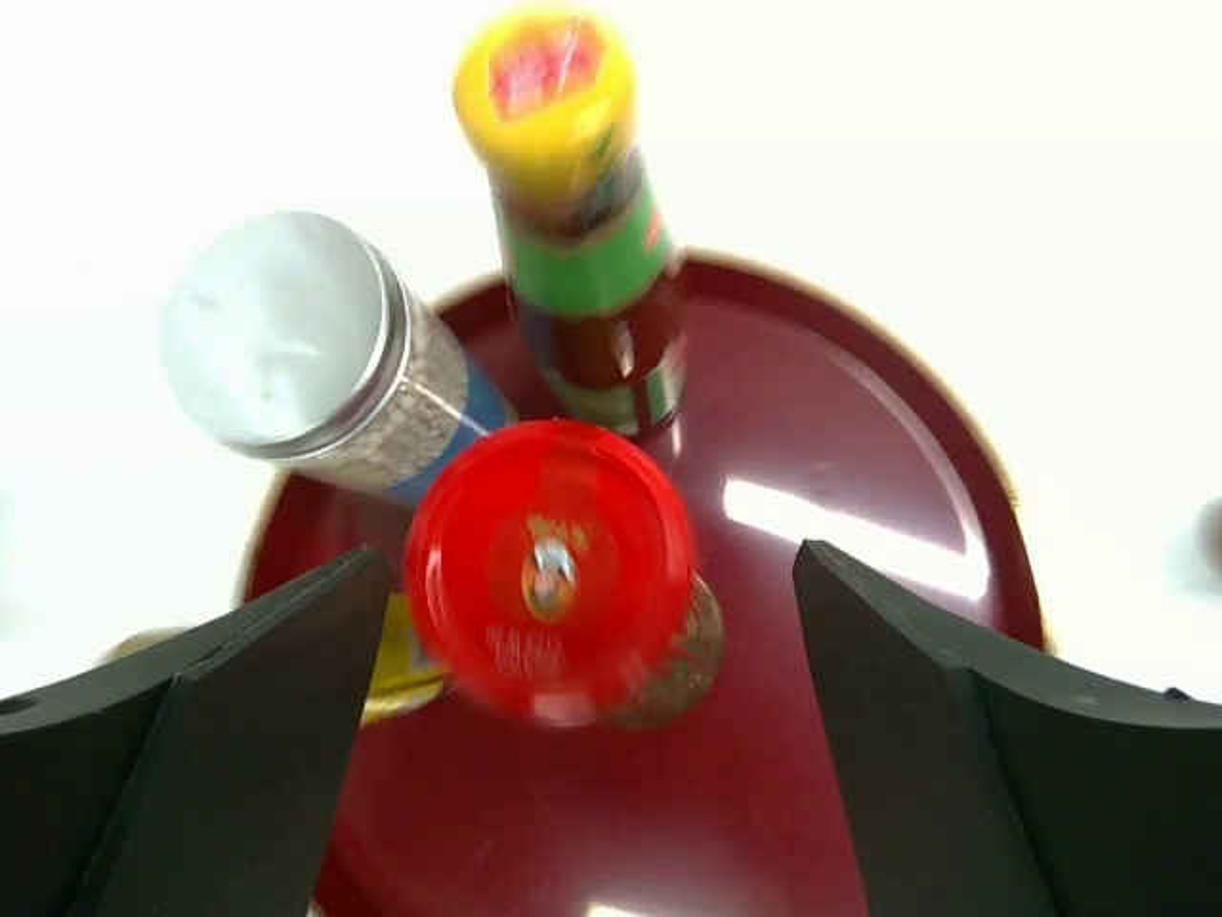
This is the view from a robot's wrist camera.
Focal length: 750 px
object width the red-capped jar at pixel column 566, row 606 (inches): 2.5
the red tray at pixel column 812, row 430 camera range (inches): 12.0
